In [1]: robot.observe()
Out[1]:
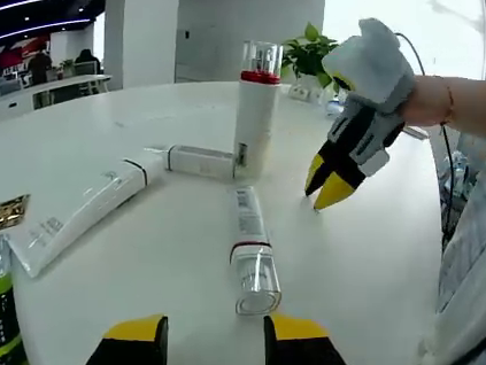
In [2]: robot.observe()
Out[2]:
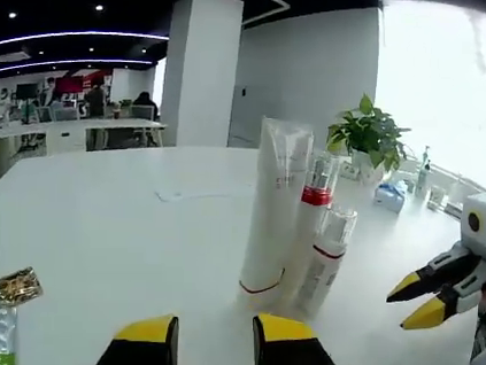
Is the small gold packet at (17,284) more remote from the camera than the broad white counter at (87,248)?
No
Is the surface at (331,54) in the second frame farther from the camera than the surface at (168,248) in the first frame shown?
Yes
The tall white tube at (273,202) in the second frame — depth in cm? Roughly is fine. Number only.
19
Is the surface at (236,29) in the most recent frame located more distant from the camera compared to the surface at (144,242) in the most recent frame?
Yes
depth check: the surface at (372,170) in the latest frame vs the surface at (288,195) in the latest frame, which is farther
surface at (372,170) in the latest frame
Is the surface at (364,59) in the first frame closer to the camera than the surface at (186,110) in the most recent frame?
Yes
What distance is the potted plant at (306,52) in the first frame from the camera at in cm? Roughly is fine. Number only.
96
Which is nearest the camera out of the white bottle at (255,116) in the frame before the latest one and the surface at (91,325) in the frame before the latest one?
surface at (91,325) in the frame before the latest one
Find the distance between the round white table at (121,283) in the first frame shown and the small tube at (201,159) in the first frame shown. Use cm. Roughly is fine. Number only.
18
